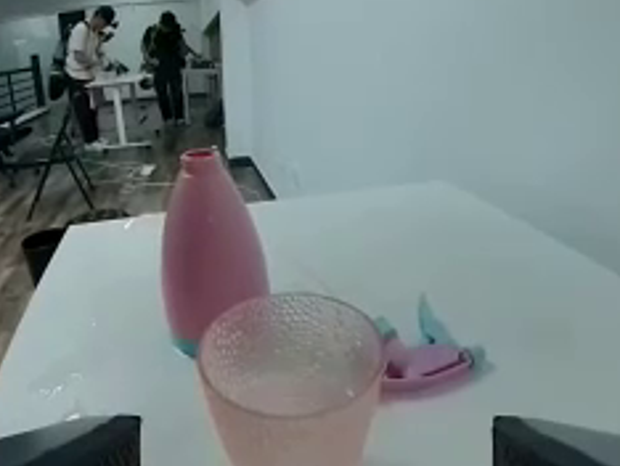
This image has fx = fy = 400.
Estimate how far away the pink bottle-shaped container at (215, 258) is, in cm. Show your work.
Physical size ≈ 6.8 cm
Edge pixels: (162, 258), (258, 239)
Size in pixels = sqrt((258 - 162)^2 + (258 - 239)^2) = 98 px
Distance = focal length * physical size / size in pixels = 400 * 6.8 / 98 = 27.8 cm
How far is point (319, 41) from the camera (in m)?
1.432
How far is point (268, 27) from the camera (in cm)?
224.5
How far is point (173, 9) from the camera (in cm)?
444.4
